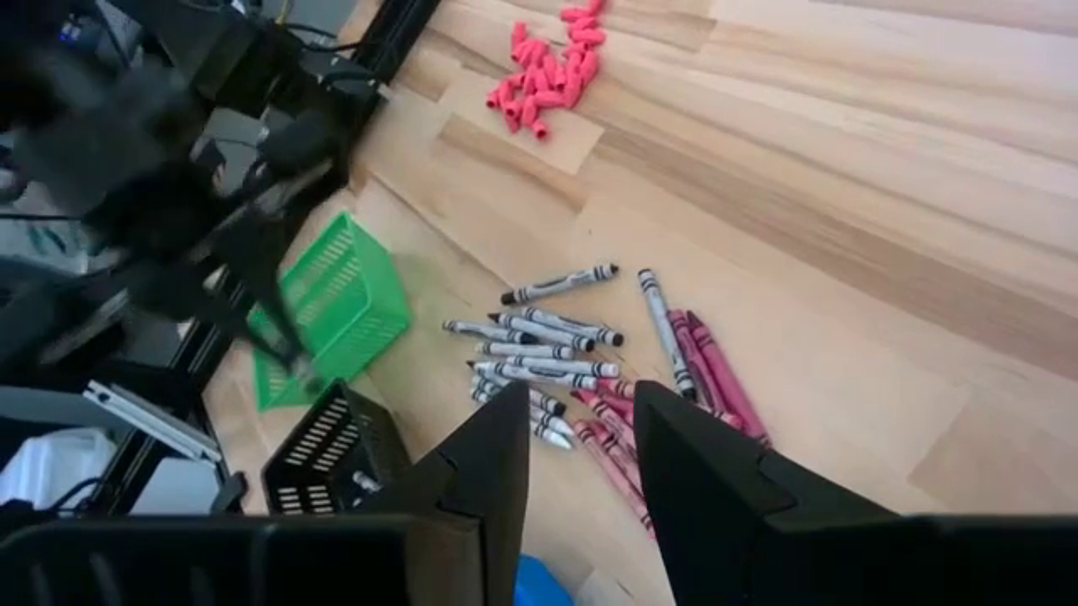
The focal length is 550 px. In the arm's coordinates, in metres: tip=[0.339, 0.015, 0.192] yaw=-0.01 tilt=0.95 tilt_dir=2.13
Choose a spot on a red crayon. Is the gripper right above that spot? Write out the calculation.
Red crayon: pixel (735, 396)
Going straight down, the gripper lands at: (812, 477)
Offset right in the picture ≈ -0.027 m
Offset up in the picture ≈ 0.042 m
Picture right, in the arm's axes = (cos(yaw), sin(yaw)) = (cos(-0.01), sin(-0.01)) = (1.000, -0.010)
Picture up, in the arm's axes = (-sin(yaw), cos(yaw)) = (0.010, 1.000)
Move = offset right × picture right + offset up × picture up = -0.027 × (1.000, -0.010) + 0.042 × (0.010, 1.000) = (-0.027, 0.042) m
Goal = tip + move = (0.339, 0.015) + (-0.027, 0.042) = (0.312, 0.057) m
Distance to move = √((-0.027)² + 0.042²) = 0.050 m
Lined up (within 0.02 m)? 0.050 ≥ 0.02, so no
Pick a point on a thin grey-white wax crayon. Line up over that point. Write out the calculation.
Thin grey-white wax crayon: pixel (600, 271)
Going straight down, the gripper lands at: (812, 477)
Offset right in the picture ≈ -0.101 m
Offset up in the picture ≈ 0.134 m
Picture right, in the arm's axes = (cos(yaw), sin(yaw)) = (cos(-0.01), sin(-0.01)) = (1.000, -0.010)
Picture up, in the arm's axes = (-sin(yaw), cos(yaw)) = (0.010, 1.000)
Move = offset right × picture right + offset up × picture up = -0.101 × (1.000, -0.010) + 0.134 × (0.010, 1.000) = (-0.100, 0.135) m
Goal = tip + move = (0.339, 0.015) + (-0.100, 0.135) = (0.239, 0.150) m
Distance to move = √((-0.100)² + 0.135²) = 0.168 m
Lined up before the move (within 0.02 m)? 0.168 ≥ 0.02, so no
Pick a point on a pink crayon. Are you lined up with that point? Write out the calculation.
Pink crayon: pixel (581, 428)
Going straight down, the gripper lands at: (812, 477)
Offset right in the picture ≈ -0.119 m
Offset up in the picture ≈ 0.035 m
Picture right, in the arm's axes = (cos(yaw), sin(yaw)) = (cos(-0.01), sin(-0.01)) = (1.000, -0.010)
Picture up, in the arm's axes = (-sin(yaw), cos(yaw)) = (0.010, 1.000)
Move = offset right × picture right + offset up × picture up = -0.119 × (1.000, -0.010) + 0.035 × (0.010, 1.000) = (-0.119, 0.036) m
Goal = tip + move = (0.339, 0.015) + (-0.119, 0.036) = (0.220, 0.051) m
Distance to move = √((-0.119)² + 0.036²) = 0.124 m
Lined up (within 0.02 m)? 0.124 ≥ 0.02, so no
